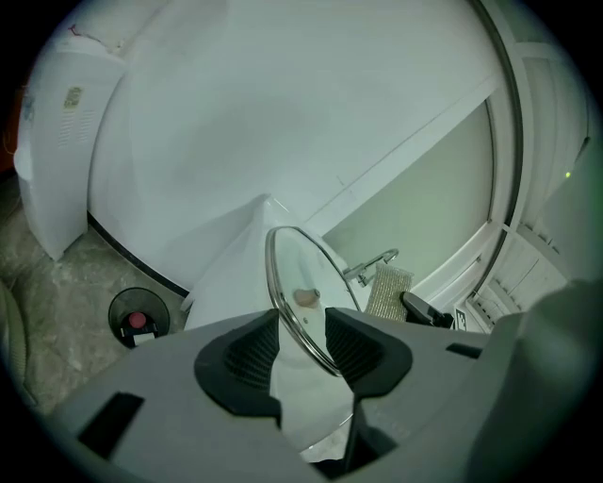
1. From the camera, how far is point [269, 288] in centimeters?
15.3cm
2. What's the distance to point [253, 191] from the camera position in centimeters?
42.4cm
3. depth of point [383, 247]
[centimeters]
84.8cm
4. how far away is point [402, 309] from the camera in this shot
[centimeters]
22.3cm
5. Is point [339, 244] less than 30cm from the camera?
nope
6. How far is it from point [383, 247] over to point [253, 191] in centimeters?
82.7cm
